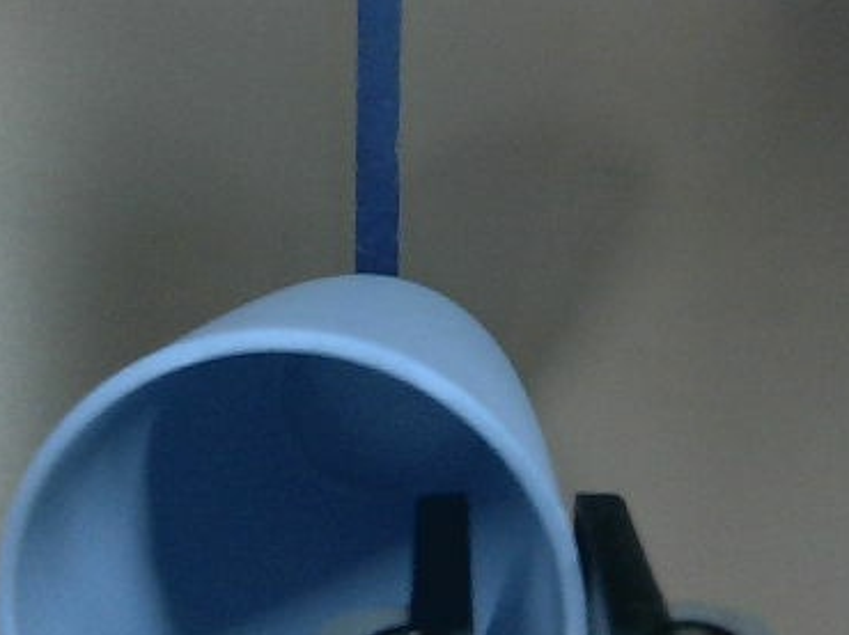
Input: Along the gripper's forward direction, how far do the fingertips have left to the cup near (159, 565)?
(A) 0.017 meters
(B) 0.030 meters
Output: B
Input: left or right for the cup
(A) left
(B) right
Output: A
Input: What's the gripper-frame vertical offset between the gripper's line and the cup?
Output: Down 0.016 meters
